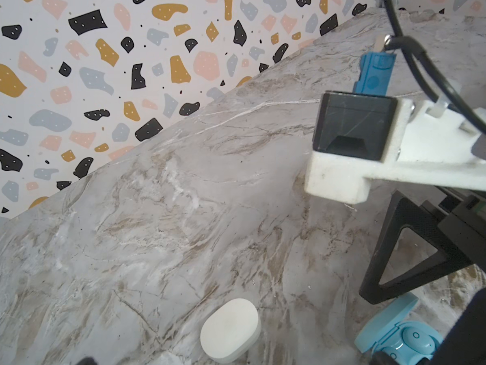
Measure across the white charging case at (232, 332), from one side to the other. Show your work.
True size ≈ 4.3 cm
Edges: (213, 312), (247, 348)
Size in pixels = √((247 − 213)² + (348 − 312)²) = 50 px
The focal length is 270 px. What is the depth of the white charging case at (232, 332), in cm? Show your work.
Depth = focal length × true size / size in pixels = 270 × 4.3 / 50 = 23.2 cm
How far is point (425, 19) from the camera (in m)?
0.566
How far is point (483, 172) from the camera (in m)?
0.108
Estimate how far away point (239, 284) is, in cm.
30.4
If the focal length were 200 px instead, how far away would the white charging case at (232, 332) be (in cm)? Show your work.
Depth = focal length × true size / size in pixels = 200 × 4.3 / 50 = 17.2 cm
